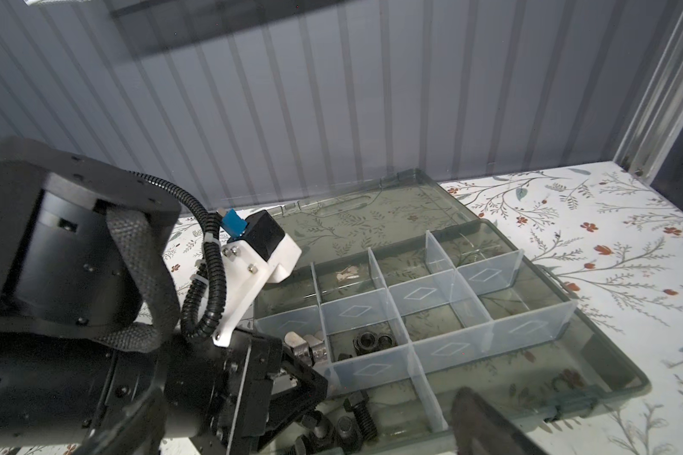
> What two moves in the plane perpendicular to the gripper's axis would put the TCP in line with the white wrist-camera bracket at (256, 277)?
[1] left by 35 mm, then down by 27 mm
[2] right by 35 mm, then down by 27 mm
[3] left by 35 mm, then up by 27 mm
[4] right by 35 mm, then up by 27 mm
1
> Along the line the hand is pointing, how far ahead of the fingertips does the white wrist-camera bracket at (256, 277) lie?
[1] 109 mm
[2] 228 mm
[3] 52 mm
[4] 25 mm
1
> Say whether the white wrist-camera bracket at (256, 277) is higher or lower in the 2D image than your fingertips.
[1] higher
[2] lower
1
